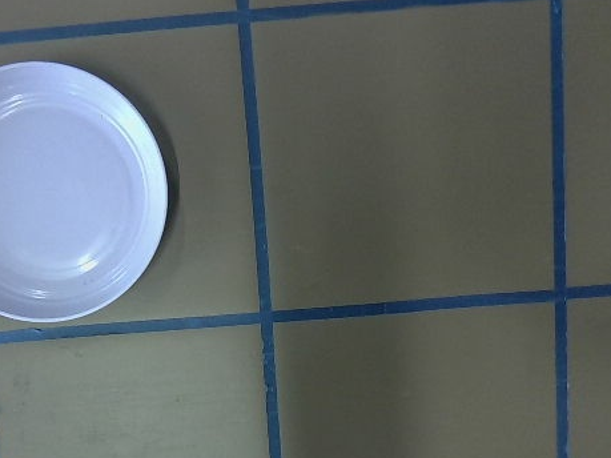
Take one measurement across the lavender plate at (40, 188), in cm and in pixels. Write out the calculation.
Physical size ≈ 20.0 cm
Opposite edges: (39, 61), (39, 322)
Size in the image = 322 − 61 = 261 px
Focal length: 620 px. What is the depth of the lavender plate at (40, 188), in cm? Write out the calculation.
Distance = focal length × physical size ÷ size in the image = 620 × 20.0 ÷ 261 = 47.5 cm
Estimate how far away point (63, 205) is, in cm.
49.8
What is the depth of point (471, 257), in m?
0.498
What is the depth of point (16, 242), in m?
0.501
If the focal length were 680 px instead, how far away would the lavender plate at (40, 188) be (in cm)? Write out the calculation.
Distance = focal length × physical size ÷ size in the image = 680 × 20.0 ÷ 261 = 52.1 cm
